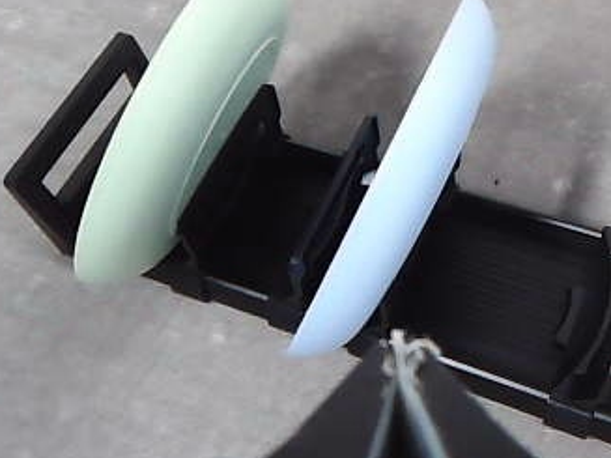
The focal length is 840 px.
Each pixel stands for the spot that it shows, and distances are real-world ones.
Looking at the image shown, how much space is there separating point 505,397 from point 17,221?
32.5cm

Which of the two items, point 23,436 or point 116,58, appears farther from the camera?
point 116,58

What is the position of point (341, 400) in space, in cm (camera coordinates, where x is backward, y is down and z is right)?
(-10.7, 2.2, 0.5)

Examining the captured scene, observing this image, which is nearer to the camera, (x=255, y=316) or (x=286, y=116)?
(x=255, y=316)

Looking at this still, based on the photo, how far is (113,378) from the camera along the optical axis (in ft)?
1.62

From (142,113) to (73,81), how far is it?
277 mm

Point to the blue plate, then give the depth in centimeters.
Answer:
(402, 174), 30.6 centimeters

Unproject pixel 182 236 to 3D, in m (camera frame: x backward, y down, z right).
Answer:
(-0.450, 0.004, -0.064)

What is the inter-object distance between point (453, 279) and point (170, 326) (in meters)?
0.17

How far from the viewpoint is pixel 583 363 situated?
1.371 ft

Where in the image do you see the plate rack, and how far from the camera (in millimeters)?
(542,296), 461 millimeters

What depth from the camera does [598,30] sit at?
55.7 centimetres

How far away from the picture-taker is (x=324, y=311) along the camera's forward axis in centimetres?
33.5

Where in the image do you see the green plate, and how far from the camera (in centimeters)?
(184, 137), 38.0 centimeters

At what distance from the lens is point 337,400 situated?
0.11 m

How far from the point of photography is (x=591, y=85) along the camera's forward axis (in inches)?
21.11

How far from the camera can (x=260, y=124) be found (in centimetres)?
50.7

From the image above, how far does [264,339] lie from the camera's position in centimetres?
48.9

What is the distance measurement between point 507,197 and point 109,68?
252mm

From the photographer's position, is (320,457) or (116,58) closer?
(320,457)
